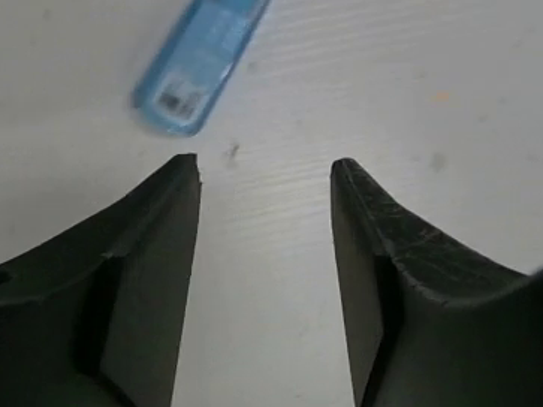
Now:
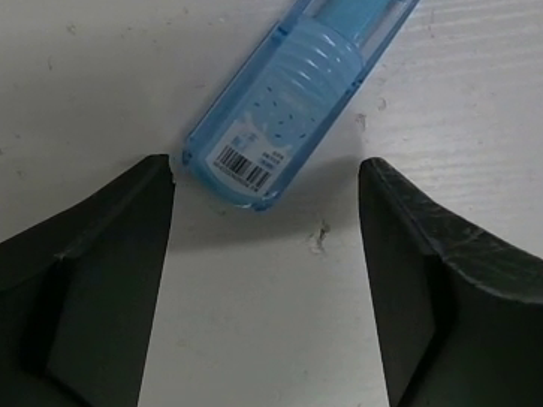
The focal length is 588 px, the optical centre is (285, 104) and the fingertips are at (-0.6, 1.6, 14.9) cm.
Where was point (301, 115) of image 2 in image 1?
[212, 64]
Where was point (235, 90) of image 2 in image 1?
[166, 51]
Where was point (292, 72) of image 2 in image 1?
[203, 37]
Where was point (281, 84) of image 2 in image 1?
[197, 45]
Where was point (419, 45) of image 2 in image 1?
[285, 13]
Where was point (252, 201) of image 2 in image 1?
[184, 128]
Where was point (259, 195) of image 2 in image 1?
[189, 123]
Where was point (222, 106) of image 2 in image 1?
[159, 63]
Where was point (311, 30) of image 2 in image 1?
[212, 8]
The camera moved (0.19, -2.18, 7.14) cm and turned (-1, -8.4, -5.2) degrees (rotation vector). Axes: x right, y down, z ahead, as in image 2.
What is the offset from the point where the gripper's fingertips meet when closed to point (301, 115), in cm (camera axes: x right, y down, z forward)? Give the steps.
In image 1: (212, 64)
Lens distortion: small
Without the rotation = (212, 64) rotated by (1, 8.4, 5.2) degrees = (303, 51)
Shift in y = 51 - 115 = -64 px
Pixels from centre = 51 - 104 = -53 px
Depth = (focal length * move down - pixels from centre * move ahead) / shift = (588 * (-2.18) - (-53) * 7.14) / (-64) = (-1281.84 - (-378.42)) / (-64) = -903.42 / (-64) = 14.1 cm
Right of the camera = (x - centre x) * depth / focal length = (301 - 285) * 14.1 / 588 = 0.4 cm
Down from the camera = (y - centre y) * depth / focal length = (115 - 104) * 14.1 / 588 = 0.3 cm
From the fingertips = (right, down, depth) - fingertips = (0.4, 0.3, 14.1) - (-0.6, 1.6, 14.9) = (1.0, -1.3, -0.8) cm
Would the fingertips close on that exact spot? maybe
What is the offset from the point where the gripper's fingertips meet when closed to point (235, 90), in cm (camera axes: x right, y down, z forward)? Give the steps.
In image 1: (166, 51)
Lens distortion: small
Without the rotation = (166, 51) rotated by (1, 8.4, 5.2) degrees = (259, 35)
Shift in y = 35 - 90 = -55 px
Pixels from centre = 35 - 104 = -69 px
Depth = (focal length * move down - pixels from centre * move ahead) / shift = (588 * (-2.18) - (-69) * 7.14) / (-55) = (-1281.84 - (-492.66)) / (-55) = -789.18 / (-55) = 14.3 cm
Right of the camera = (x - centre x) * depth / focal length = (235 - 285) * 14.3 / 588 = -1.2 cm
Down from the camera = (y - centre y) * depth / focal length = (90 - 104) * 14.3 / 588 = -0.3 cm
From the fingertips = (right, down, depth) - fingertips = (-1.2, -0.3, 14.3) - (-0.6, 1.6, 14.9) = (-0.6, -1.9, -0.6) cm
Would the fingertips close on that exact spot? maybe
